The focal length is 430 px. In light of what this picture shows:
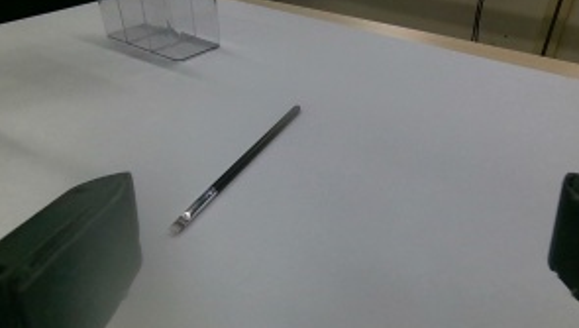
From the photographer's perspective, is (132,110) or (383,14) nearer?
(132,110)

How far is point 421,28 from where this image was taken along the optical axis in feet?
4.990

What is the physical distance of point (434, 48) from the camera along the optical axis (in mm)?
441

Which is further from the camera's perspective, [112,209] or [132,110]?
[132,110]

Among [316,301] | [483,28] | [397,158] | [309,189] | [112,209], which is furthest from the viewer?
[483,28]

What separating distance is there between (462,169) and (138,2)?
0.331 meters

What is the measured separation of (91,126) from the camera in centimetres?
32.0

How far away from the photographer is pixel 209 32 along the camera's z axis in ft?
1.415

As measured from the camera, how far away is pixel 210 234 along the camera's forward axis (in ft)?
0.744

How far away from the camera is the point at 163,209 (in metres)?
0.244

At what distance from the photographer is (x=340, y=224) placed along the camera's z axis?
230mm

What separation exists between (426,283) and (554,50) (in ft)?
4.717

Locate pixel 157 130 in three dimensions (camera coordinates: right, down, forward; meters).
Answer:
(-0.096, -0.025, 0.315)

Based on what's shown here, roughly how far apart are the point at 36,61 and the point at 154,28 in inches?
4.82

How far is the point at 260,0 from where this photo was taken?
67.7 cm

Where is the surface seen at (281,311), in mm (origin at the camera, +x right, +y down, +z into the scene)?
(-3, 64, 187)

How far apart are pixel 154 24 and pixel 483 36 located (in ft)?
4.311

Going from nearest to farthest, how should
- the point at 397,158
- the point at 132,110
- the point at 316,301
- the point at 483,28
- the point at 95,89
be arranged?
the point at 316,301, the point at 397,158, the point at 132,110, the point at 95,89, the point at 483,28

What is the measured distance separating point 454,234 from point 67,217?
196mm

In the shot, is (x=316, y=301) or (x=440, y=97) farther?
(x=440, y=97)

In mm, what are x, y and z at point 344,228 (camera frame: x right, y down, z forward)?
(30, 34, 227)

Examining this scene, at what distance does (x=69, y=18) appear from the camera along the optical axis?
1.764 feet

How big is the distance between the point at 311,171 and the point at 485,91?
18.9cm
